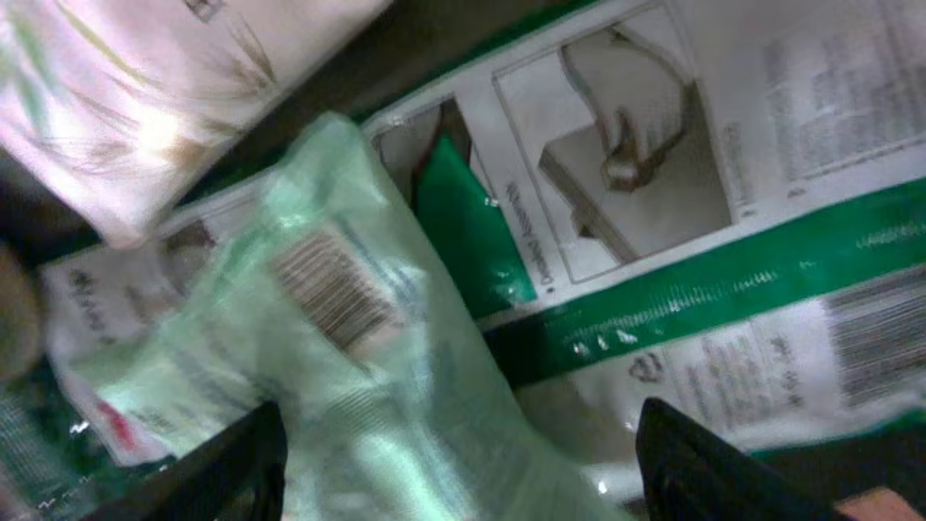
If the green packet at (x=323, y=326) were slid straight up to the top edge of the photo, would it still be in the left half?
Answer: Yes
If you swept your gaze across the photo from one side edge to the other, which edge, right or left, should you start from to reach the barcode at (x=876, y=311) as early as possible?
Answer: Right
Compared with the spot now at the image centre, does the green packet at (x=323, y=326) slip out of the picture later or earlier when the camera turns left?
Answer: Later
If one sentence says the barcode is not left of centre and another says the barcode is not right of centre, which sentence is wrong, the first or the second?
Answer: The second
